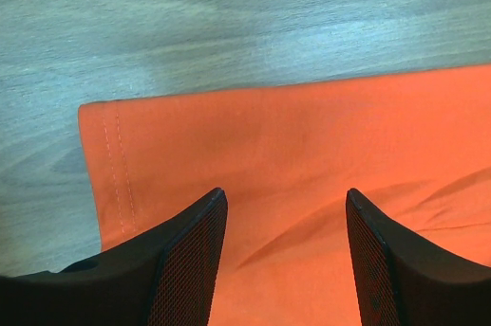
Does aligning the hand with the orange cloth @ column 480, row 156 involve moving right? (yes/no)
yes
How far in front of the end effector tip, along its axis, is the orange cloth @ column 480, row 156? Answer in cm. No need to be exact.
8 cm
